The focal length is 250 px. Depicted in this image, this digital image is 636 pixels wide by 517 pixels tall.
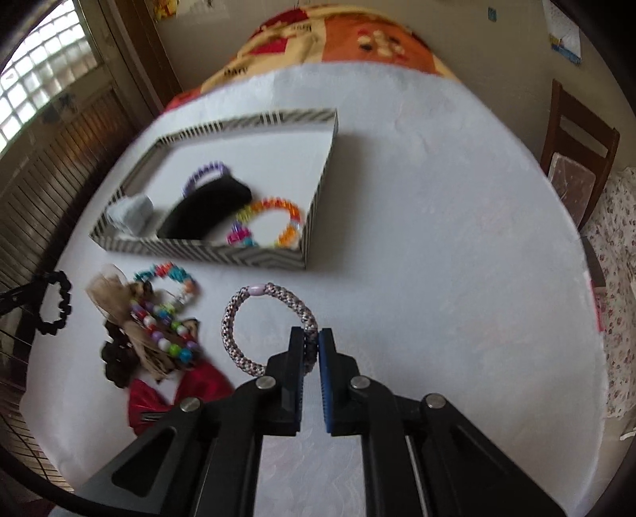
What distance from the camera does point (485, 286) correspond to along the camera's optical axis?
0.560 ft

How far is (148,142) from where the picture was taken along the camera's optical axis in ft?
1.31

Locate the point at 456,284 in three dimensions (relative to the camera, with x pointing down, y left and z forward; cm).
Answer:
(1.0, -12.6, 17.7)

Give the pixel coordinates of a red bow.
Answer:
(180,395)

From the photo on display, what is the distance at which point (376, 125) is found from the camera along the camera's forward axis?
298mm

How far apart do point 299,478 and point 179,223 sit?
0.25 metres

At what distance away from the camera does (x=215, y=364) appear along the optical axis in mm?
177

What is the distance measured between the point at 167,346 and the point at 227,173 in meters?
0.23

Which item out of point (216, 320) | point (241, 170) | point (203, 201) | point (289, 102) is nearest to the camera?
point (216, 320)

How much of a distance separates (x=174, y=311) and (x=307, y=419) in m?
0.15

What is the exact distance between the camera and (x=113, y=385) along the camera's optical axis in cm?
17.5

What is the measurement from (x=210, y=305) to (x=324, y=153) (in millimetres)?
220

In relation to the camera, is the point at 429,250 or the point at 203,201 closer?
the point at 429,250

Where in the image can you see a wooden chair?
[576,151]

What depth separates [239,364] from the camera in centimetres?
12.4

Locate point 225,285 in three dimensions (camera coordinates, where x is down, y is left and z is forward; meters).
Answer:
(0.012, 0.073, 0.211)

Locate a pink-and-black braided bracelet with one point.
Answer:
[247,318]

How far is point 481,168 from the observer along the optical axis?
0.24m

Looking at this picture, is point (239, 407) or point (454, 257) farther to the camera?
point (454, 257)

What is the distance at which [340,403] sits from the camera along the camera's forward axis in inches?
2.70
